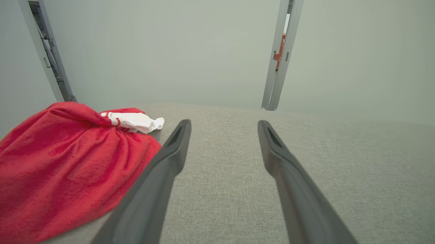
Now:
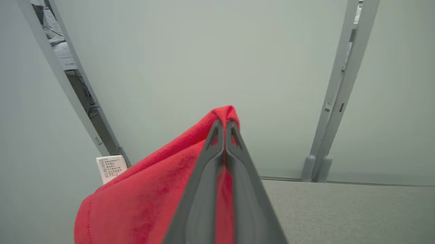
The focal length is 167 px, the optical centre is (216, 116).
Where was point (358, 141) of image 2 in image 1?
[304, 90]
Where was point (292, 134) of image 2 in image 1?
[247, 79]
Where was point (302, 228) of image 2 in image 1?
[237, 119]
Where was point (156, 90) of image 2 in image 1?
[120, 24]
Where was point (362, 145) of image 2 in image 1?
[307, 94]
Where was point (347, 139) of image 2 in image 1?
[295, 87]
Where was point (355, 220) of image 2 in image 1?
[286, 118]
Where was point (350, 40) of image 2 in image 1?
out of view
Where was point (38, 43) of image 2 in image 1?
out of view
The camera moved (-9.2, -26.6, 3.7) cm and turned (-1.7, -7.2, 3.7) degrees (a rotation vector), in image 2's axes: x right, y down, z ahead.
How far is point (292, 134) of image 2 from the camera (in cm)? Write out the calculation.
In image 1: (247, 79)
Lens distortion: small
Corrected for the turn = (247, 79) rotated by (1.7, 7.2, -3.7) degrees = (267, 70)
Parallax in y = 70 - 134 = -64 px
Pixels from centre = 70 - 116 = -46 px
Depth = (focal length · move down - pixels from centre · move ahead) / parallax = (167 · (-26.6) - (-46) · 3.7) / (-64) = (-4442.2 - (-170.2)) / (-64) = -4272 / (-64) = 66.8 cm
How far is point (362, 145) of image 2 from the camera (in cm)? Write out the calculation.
In image 1: (307, 94)
Lens distortion: too large to triangulate
Depth by eye ≈ 64.5 cm
